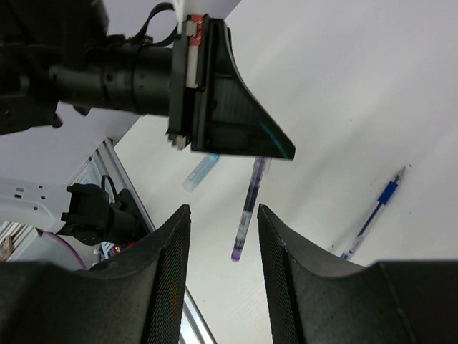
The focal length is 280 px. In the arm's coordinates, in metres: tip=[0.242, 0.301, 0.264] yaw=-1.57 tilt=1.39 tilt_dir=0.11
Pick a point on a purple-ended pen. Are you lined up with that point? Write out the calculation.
Purple-ended pen: pixel (260, 161)
Going straight down, the gripper lands at: (330, 274)
Gap right in the image ≈ -0.009 m
Gap up in the image ≈ 0.073 m
Image right, in the arm's axes = (cos(yaw), sin(yaw)) = (cos(-1.57), sin(-1.57)) = (0.001, -1.000)
Image up, in the arm's axes = (-sin(yaw), cos(yaw)) = (1.000, 0.001)
Move = gap right * image right + gap up * image up = -0.009 * (0.001, -1.000) + 0.073 * (1.000, 0.001) = (0.073, 0.009) m
Goal = tip + move = (0.242, 0.301) + (0.073, 0.009) = (0.315, 0.310) m
Length of the move = sqrt(0.073^2 + 0.009^2) = 0.074 m
Lined up (within 0.02 m)? 0.074 >= 0.02, so no
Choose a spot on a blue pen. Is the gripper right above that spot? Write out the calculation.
Blue pen: pixel (391, 186)
Going straight down, the gripper lands at: (330, 274)
Gap right in the image ≈ 0.092 m
Gap up in the image ≈ 0.092 m
Image right, in the arm's axes = (cos(yaw), sin(yaw)) = (cos(-1.57), sin(-1.57)) = (0.001, -1.000)
Image up, in the arm's axes = (-sin(yaw), cos(yaw)) = (1.000, 0.001)
Move = gap right * image right + gap up * image up = 0.092 * (0.001, -1.000) + 0.092 * (1.000, 0.001) = (0.092, -0.092) m
Goal = tip + move = (0.242, 0.301) + (0.092, -0.092) = (0.334, 0.209) m
Length of the move = sqrt(0.092^2 + (-0.092)^2) = 0.130 m
Lined up (within 0.02 m)? 0.130 >= 0.02, so no
